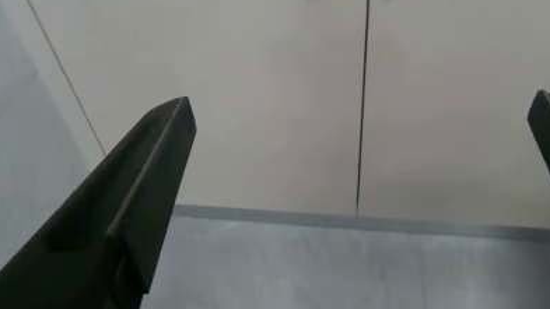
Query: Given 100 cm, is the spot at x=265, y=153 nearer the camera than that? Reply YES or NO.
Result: YES.
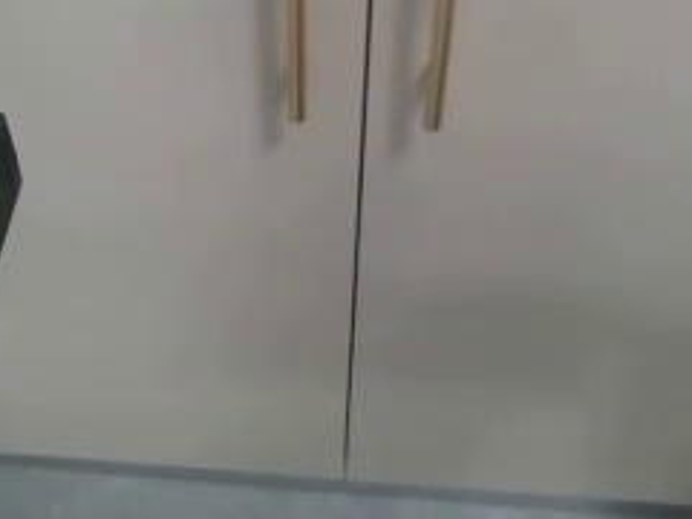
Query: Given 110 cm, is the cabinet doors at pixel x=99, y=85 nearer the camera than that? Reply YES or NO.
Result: YES.
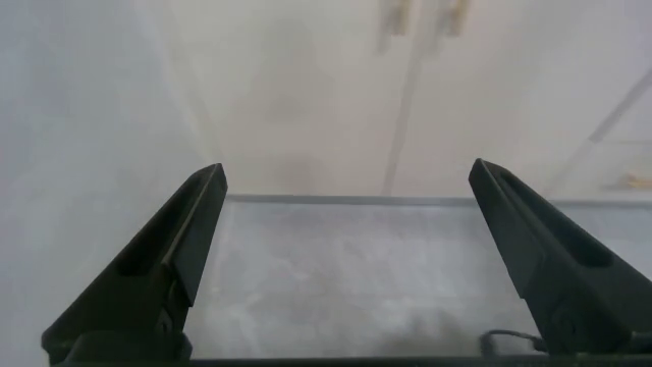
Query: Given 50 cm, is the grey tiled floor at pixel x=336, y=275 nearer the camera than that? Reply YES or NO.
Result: NO.
